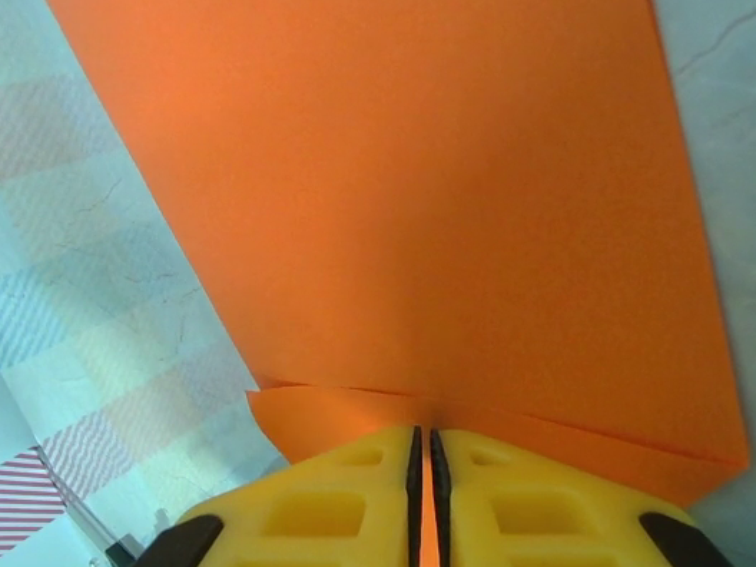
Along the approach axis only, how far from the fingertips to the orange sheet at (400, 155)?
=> 0.3 inches.
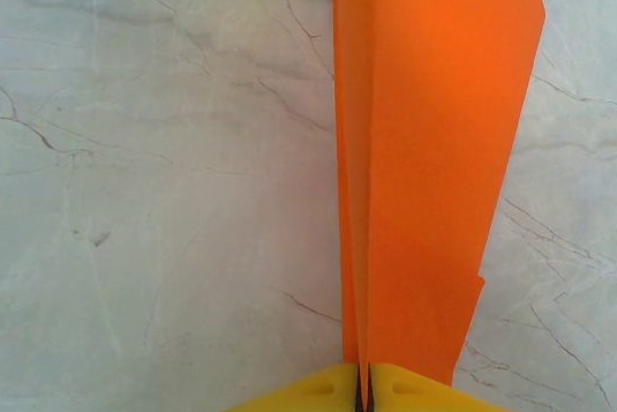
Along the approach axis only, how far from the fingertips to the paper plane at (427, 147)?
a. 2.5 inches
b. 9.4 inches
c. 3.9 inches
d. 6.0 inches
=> a. 2.5 inches
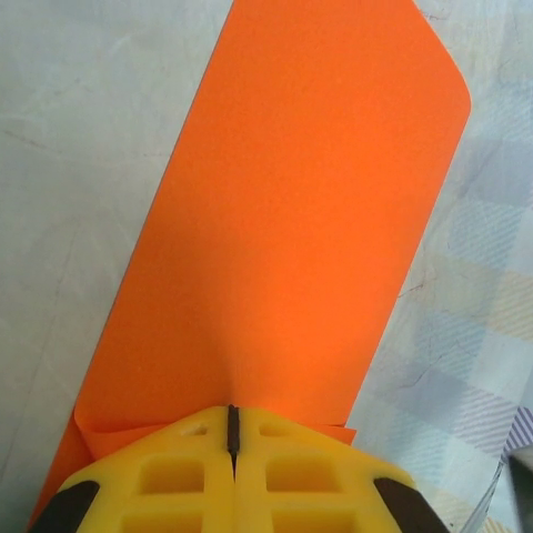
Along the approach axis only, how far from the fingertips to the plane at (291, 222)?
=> 0.7 inches.
